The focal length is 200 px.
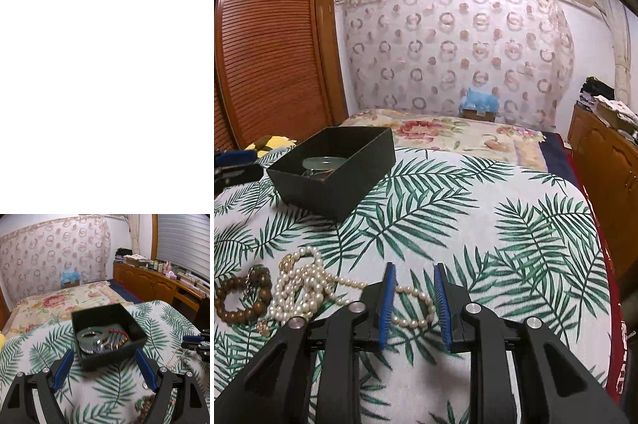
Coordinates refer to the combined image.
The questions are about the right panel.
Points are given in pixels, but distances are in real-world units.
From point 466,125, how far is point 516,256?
3.814 ft

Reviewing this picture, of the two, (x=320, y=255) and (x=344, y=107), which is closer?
(x=320, y=255)

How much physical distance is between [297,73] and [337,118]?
640 millimetres

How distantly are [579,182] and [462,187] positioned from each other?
33.81 inches

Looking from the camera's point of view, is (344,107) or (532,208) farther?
(344,107)

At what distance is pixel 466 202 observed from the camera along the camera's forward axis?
0.22 metres

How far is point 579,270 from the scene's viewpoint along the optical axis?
0.15 metres

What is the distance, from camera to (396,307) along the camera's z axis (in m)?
0.14

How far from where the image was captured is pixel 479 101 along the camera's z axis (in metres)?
1.68

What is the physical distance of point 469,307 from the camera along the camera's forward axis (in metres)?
0.08

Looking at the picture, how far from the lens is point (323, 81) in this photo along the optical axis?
40.20 inches

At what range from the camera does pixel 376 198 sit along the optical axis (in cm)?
22.8

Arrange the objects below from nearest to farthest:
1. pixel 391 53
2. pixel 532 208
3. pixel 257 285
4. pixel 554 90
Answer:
pixel 257 285, pixel 532 208, pixel 554 90, pixel 391 53

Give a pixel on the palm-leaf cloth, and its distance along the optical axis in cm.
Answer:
(481, 212), 20.6 cm

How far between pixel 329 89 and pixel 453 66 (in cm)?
118.7

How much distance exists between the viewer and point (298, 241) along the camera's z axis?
0.18 meters

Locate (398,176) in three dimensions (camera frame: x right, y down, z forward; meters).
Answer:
(-0.036, -0.046, 0.258)

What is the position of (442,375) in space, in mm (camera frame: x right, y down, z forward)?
(13, 107, 100)

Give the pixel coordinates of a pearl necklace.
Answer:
[308, 287]
